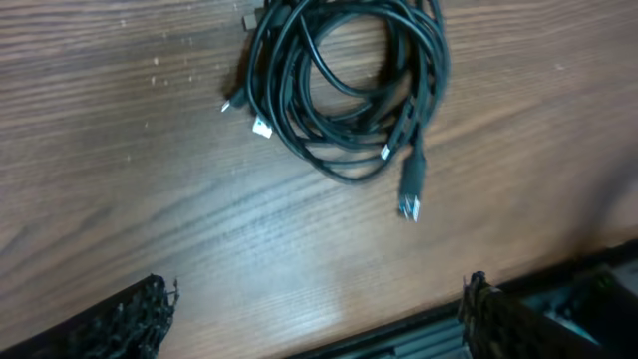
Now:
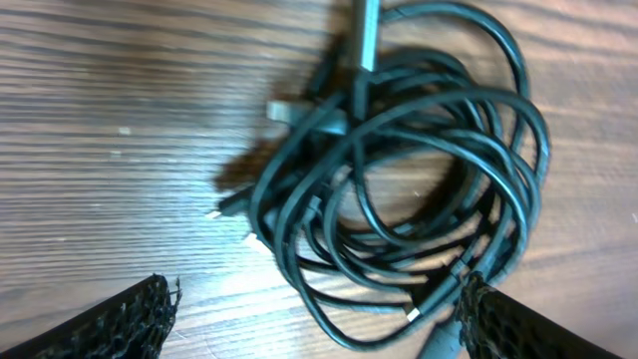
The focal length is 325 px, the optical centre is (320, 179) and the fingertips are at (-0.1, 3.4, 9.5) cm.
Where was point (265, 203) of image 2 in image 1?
[257, 89]
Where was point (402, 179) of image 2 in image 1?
[355, 64]
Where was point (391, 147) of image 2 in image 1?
[328, 19]
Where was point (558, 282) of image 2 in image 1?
[518, 141]
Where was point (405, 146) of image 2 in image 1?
[336, 18]
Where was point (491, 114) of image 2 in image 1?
out of view
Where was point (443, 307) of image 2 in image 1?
[404, 145]
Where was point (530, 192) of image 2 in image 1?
[437, 36]
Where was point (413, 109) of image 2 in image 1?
out of view
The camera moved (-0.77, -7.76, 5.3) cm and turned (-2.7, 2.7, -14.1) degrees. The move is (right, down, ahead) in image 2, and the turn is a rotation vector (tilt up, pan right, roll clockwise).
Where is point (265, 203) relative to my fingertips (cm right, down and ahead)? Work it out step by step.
Match in image 1: (257, 89)
Lens distortion: small
With the camera's turn undone = (257, 89) rotated by (2.7, -2.7, 14.1) degrees = (266, 57)
Disparity in y = 57 - 203 = -146 px
Pixels from centre = 57 - 179 = -122 px
Depth = (focal length * move down - pixels from centre * move ahead) / disparity = (325 * (-7.76) - (-122) * 5.3) / (-146) = (-2522 - (-646.6)) / (-146) = -1875.4 / (-146) = 12.8 cm
Right of the camera = (x - centre x) * depth / focal length = (265 - 320) * 12.8 / 325 = -2.2 cm
Down from the camera = (y - centre y) * depth / focal length = (203 - 179) * 12.8 / 325 = 0.9 cm
Offset = (right, down, depth) - fingertips = (-2.2, 0.9, 12.8) - (-0.1, 3.4, 9.5) = (-2.1, -2.5, 3.3) cm
Between the fingers? no
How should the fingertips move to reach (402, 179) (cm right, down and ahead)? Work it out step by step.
Match in image 1: (355, 64)
Lens distortion: small
With the camera's turn undone = (355, 64) rotated by (2.7, -2.7, 14.1) degrees = (369, 58)
Disparity in y = 58 - 179 = -121 px
Pixels from centre = 58 - 179 = -121 px
Depth = (focal length * move down - pixels from centre * move ahead) / disparity = (325 * (-7.76) - (-121) * 5.3) / (-121) = (-2522 - (-641.3)) / (-121) = -1880.7 / (-121) = 15.5 cm
Right of the camera = (x - centre x) * depth / focal length = (402 - 320) * 15.5 / 325 = 3.9 cm
Down from the camera = (y - centre y) * depth / focal length = (179 - 179) * 15.5 / 325 = 0.0 cm
Offset = (right, down, depth) - fingertips = (3.9, 0.0, 15.5) - (-0.1, 3.4, 9.5) = (4.0, -3.4, 6.0) cm
Between the fingers? no
